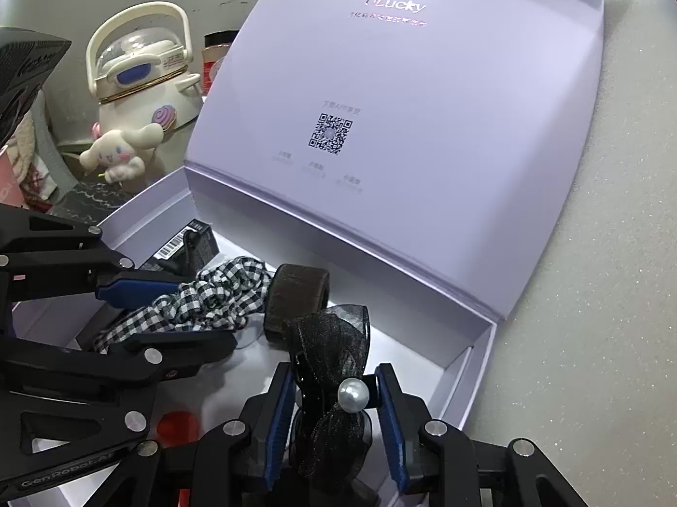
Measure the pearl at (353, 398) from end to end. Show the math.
Real span ≈ 1.1 cm
Opposite edges: (353, 377), (353, 413)
Span in the image = 413 - 377 = 36 px
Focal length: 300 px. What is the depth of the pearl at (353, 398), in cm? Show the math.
Depth = focal length × real span / span in the image = 300 × 1.1 / 36 = 9.2 cm
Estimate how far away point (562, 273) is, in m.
0.091
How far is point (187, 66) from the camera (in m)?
0.169
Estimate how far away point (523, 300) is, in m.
0.109
